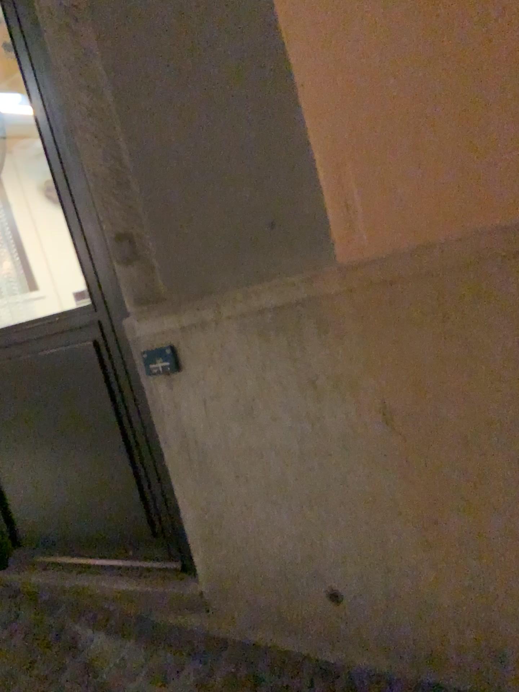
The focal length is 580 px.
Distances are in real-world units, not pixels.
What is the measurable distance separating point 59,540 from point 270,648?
869mm

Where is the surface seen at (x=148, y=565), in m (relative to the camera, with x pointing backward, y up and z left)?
(-1.84, -0.72, 0.35)

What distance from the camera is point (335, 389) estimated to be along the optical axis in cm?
131

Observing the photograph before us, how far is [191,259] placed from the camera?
1.45 metres

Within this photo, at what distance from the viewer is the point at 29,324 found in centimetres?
185

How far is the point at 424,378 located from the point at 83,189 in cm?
102

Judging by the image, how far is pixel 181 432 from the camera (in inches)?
62.0

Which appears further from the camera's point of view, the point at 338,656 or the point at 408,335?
the point at 338,656

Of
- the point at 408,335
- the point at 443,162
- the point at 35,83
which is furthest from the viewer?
the point at 35,83

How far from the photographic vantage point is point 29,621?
1888mm

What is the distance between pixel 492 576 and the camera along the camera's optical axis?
1.25 meters

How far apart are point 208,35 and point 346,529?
118 cm

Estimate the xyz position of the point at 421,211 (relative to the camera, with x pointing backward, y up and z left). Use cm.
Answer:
(-115, 25, -33)

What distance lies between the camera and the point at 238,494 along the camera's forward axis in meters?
1.53

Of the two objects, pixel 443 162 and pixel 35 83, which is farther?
pixel 35 83

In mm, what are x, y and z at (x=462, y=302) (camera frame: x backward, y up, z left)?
(-1141, 70, -402)

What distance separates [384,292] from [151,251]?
0.62m

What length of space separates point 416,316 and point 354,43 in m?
0.55

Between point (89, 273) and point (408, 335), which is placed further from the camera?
point (89, 273)

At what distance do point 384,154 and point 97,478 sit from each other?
1.32m

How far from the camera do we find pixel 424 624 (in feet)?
4.45

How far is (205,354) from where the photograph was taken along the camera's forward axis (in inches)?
57.8

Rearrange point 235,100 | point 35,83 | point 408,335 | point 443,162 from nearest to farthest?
1. point 443,162
2. point 408,335
3. point 235,100
4. point 35,83
